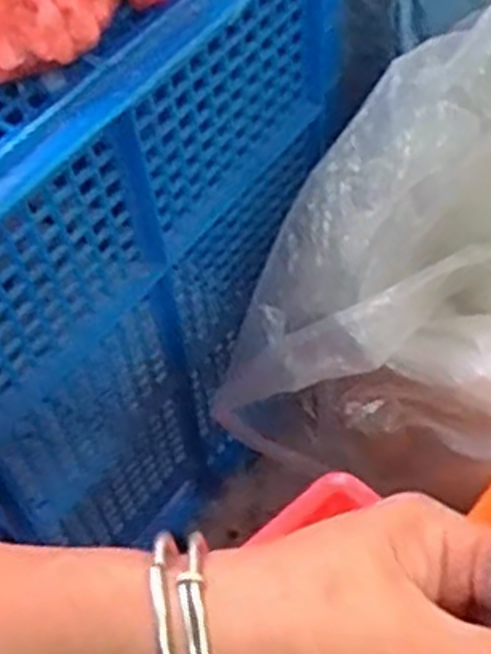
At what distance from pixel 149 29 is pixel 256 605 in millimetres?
377

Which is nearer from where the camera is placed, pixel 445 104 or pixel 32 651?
pixel 32 651

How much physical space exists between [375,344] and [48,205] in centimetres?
23.1

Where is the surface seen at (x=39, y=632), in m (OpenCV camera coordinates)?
(-0.067, 0.099, 0.299)

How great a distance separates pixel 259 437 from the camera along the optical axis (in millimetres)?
759

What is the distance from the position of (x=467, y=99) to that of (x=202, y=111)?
0.578 feet

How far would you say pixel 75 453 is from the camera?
2.279 feet

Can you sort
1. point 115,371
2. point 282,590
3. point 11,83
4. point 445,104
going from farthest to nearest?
point 115,371, point 445,104, point 11,83, point 282,590

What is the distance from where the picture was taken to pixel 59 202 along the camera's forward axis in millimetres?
543

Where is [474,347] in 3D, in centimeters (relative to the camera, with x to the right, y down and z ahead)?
(16.6, 1.6, 67.5)

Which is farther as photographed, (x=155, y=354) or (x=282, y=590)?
(x=155, y=354)

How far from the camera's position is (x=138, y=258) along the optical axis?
63.9 cm

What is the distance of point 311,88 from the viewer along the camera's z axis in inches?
28.44

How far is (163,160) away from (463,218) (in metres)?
0.23

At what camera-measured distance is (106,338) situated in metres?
0.66

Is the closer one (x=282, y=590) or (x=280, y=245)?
(x=282, y=590)

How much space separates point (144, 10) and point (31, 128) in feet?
0.34

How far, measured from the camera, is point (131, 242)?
24.56 inches

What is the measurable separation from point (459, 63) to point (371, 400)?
232mm

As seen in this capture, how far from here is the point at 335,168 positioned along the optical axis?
0.63m

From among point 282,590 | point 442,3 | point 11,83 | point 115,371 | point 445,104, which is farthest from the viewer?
point 442,3

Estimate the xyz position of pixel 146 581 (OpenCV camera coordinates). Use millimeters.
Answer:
(-32, 82, 298)

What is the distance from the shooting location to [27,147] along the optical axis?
0.51 m
